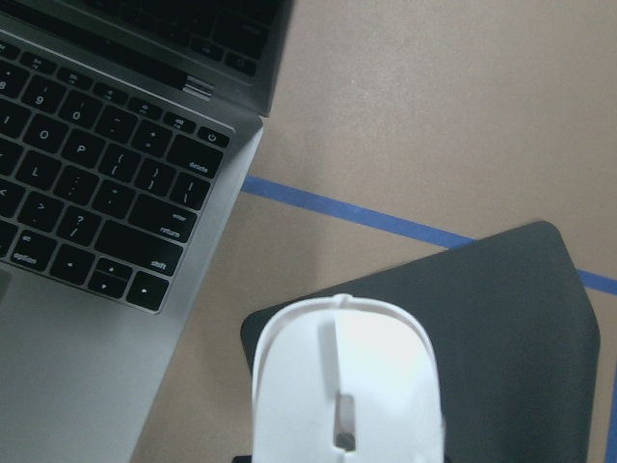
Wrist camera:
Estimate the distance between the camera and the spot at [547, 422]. 27.3 centimeters
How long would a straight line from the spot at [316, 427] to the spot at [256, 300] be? 11.4 centimeters
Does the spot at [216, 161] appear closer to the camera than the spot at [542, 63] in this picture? yep
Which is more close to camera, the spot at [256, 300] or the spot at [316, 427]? the spot at [316, 427]
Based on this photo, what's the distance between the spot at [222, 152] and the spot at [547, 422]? 25.3 centimeters
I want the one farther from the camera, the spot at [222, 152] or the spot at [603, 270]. the spot at [603, 270]
